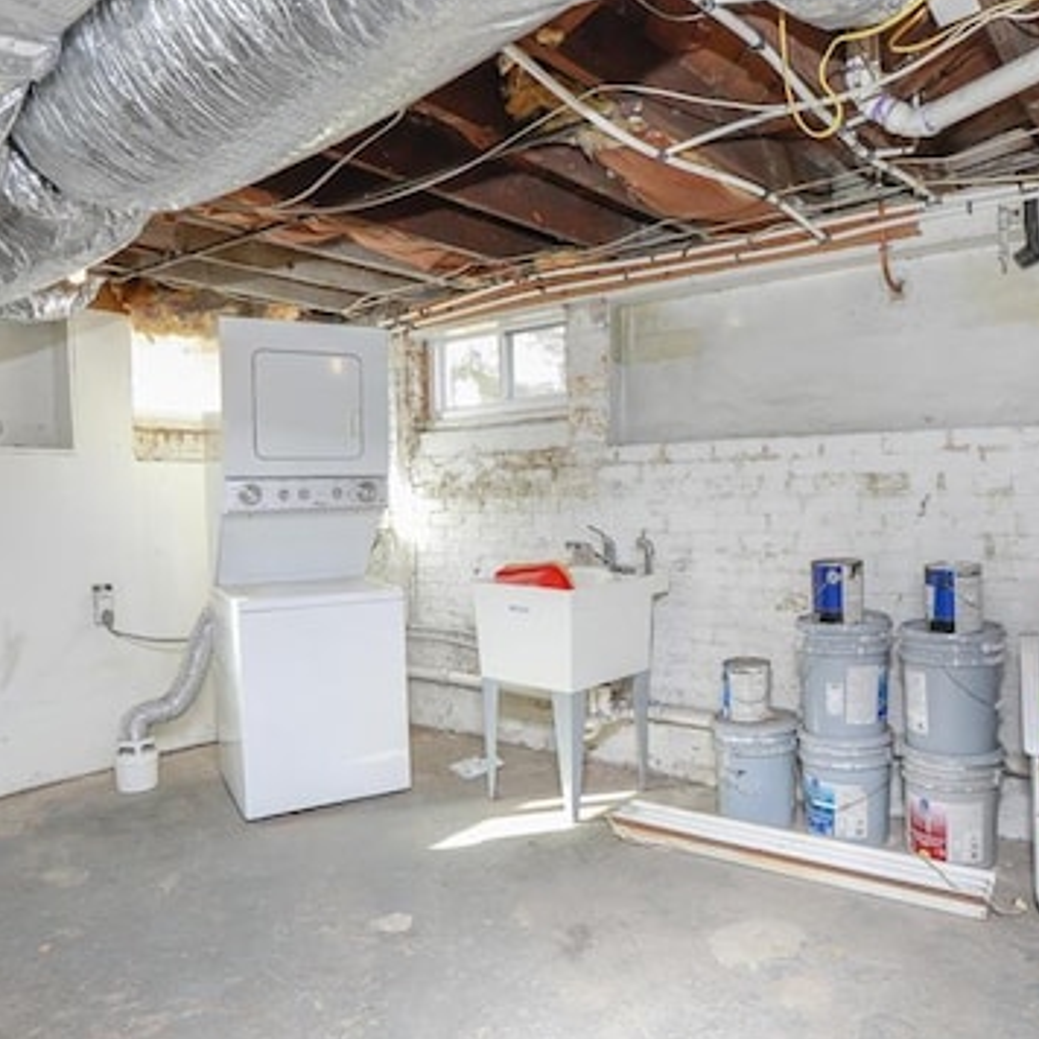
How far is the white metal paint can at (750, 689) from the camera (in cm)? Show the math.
Edges: (746, 656), (746, 723)
Real size ≈ 24.7 cm
Size in pixels = 723 - 656 = 67 px
Focal length ≈ 850 px
Depth = focal length · real size / size in pixels = 850 · 24.7 / 67 = 313.4 cm
